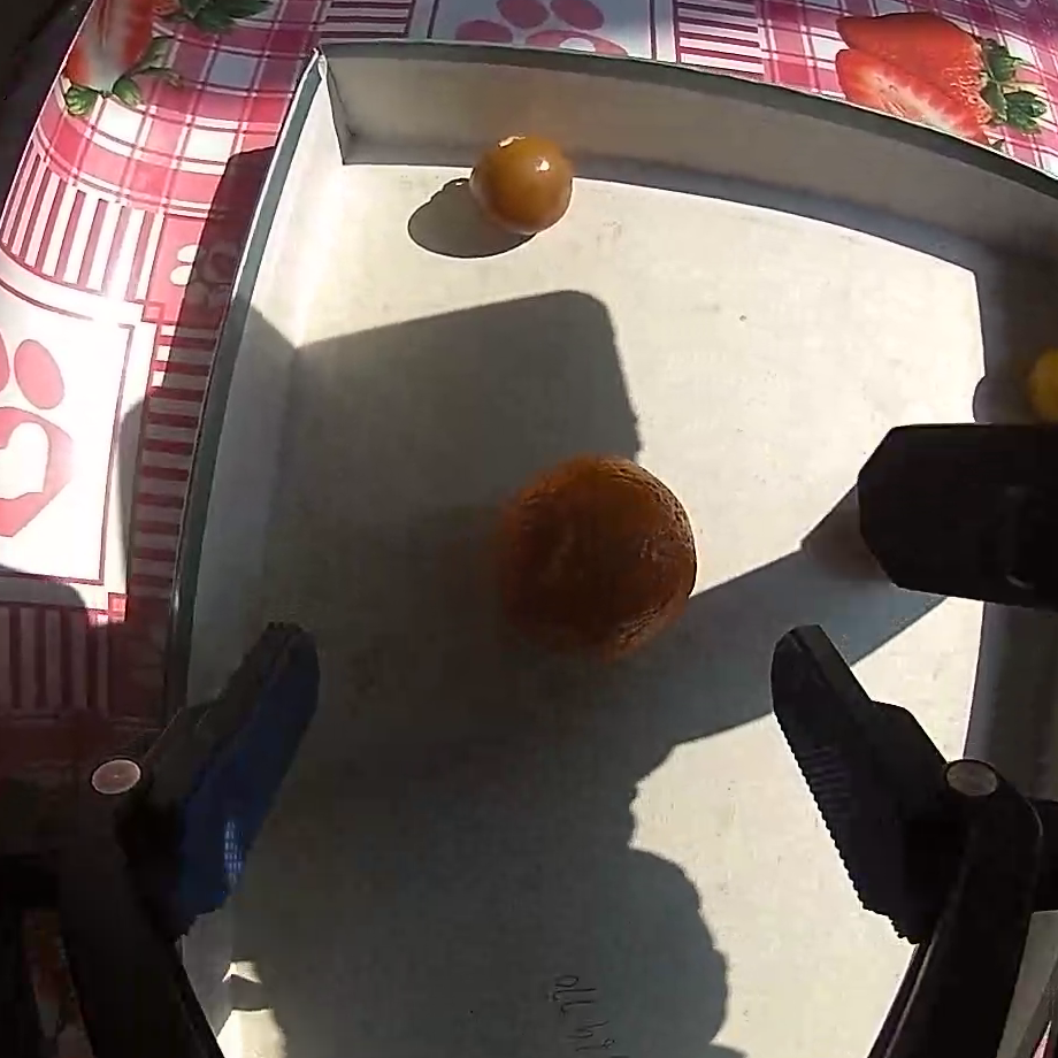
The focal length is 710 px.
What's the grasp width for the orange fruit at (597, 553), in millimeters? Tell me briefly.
36 millimeters, roughly.
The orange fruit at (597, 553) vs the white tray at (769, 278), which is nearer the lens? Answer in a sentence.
Pretty sure it's the orange fruit.
